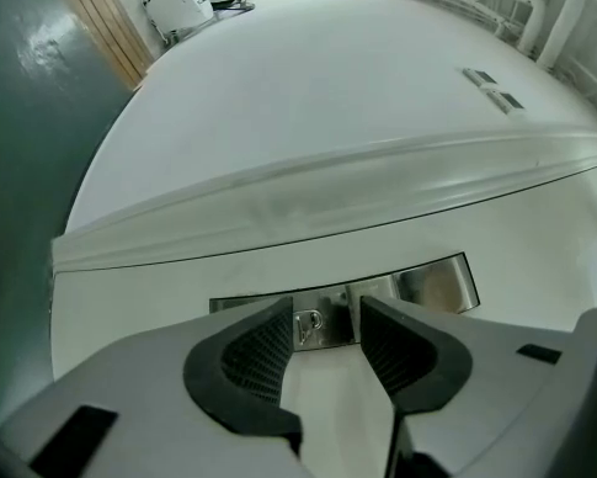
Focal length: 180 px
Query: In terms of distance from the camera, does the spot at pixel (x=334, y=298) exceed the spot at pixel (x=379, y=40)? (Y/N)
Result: N.
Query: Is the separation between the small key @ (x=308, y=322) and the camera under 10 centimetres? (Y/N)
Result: N.
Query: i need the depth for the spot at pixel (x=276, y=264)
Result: 22.6 centimetres.
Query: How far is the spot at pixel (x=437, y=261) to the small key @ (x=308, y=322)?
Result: 15.9 centimetres.
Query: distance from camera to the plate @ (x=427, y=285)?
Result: 17.4 centimetres.
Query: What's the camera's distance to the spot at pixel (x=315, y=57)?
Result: 37.0 centimetres.
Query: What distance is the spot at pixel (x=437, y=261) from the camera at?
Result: 17.7 centimetres.
